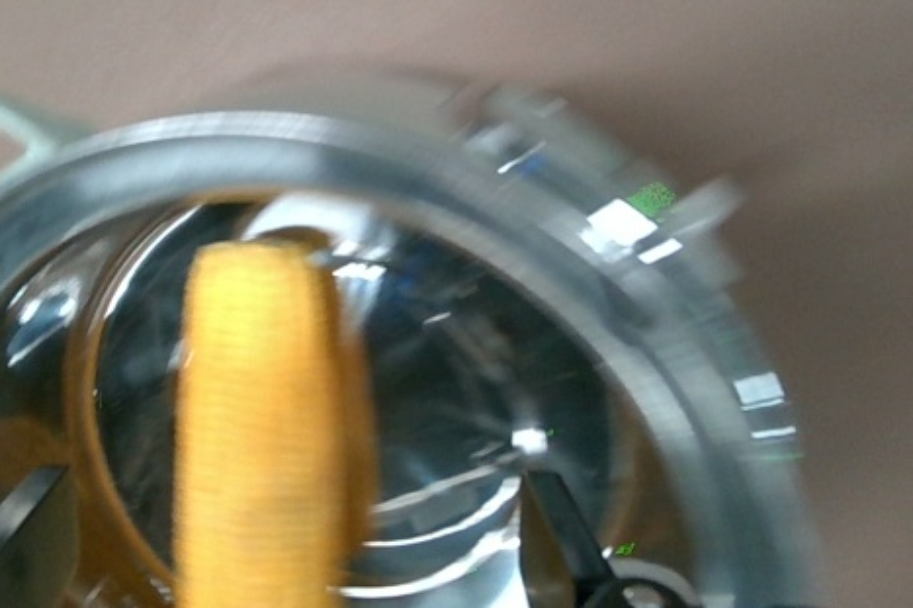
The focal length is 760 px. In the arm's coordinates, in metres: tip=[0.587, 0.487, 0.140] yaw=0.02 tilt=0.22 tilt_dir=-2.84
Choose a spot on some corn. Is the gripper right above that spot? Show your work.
Corn: pixel (262, 468)
Going straight down, the gripper lands at: (314, 470)
Offset right in the image ~ -0.011 m
Offset up in the image ~ 0.001 m
Image right, in the arm's axes = (cos(yaw), sin(yaw)) = (cos(0.02), sin(0.02)) = (1.000, 0.020)
Image up, in the arm's axes = (-sin(yaw), cos(yaw)) = (-0.020, 1.000)
Move = offset right * image right + offset up * image up = -0.011 * (1.000, 0.020) + 0.001 * (-0.020, 1.000) = (-0.011, 0.001) m
Target = tip + move = (0.587, 0.487) + (-0.011, 0.001) = (0.576, 0.488) m
Length of the move = sqrt((-0.011)**2 + 0.001**2) = 0.011 m
Lined up (within 0.02 m)? 0.011 < 0.02, so yes
